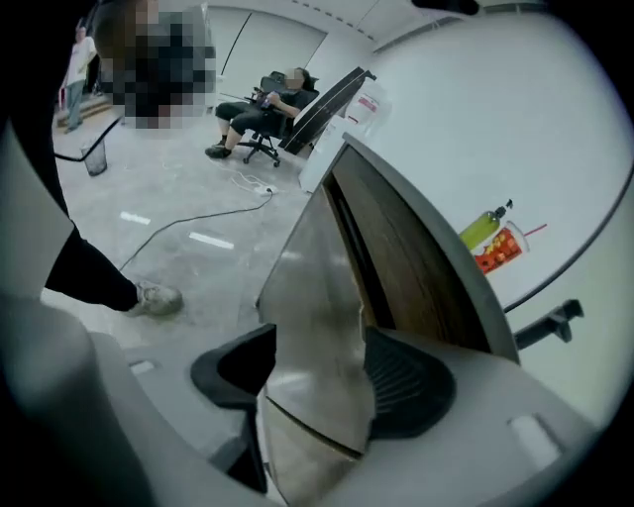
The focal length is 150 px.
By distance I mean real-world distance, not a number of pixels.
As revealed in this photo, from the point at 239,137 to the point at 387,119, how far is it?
1.448 m

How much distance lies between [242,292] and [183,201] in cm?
78.2

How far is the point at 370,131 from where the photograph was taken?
1.156 meters

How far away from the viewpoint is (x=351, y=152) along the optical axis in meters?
0.190

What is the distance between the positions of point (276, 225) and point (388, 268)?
1.094 m

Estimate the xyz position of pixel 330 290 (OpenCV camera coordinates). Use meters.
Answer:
(0.012, 0.038, 0.138)

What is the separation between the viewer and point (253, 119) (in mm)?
1108

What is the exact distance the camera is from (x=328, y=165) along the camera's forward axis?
4.683ft

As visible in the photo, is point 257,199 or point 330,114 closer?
point 257,199

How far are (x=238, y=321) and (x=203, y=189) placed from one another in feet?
3.314

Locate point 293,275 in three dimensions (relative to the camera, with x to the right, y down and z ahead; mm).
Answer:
(-48, 50, 296)

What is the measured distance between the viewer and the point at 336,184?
0.235m

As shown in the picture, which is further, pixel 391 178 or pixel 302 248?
pixel 302 248

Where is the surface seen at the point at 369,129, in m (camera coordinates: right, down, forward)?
(0.509, -1.178, 1.159)

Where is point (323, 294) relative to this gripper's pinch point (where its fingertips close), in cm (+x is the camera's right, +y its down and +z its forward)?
(1.3, -0.9, 3.9)

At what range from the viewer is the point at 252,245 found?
35.60 inches

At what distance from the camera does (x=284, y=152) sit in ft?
7.155

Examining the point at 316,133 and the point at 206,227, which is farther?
the point at 316,133

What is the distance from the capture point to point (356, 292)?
11.5 cm

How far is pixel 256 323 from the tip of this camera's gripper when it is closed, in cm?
68.6

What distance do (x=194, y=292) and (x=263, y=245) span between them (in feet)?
1.620

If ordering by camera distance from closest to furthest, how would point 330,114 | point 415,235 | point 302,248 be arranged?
1. point 415,235
2. point 302,248
3. point 330,114

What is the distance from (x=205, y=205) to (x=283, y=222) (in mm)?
600

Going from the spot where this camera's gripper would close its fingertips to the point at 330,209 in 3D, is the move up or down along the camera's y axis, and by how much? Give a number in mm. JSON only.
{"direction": "up", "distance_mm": 112}

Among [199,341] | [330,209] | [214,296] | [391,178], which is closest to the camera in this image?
[391,178]

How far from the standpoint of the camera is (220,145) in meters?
1.256

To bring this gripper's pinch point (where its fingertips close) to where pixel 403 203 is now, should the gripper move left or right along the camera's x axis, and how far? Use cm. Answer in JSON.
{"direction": "right", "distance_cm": 7.6}
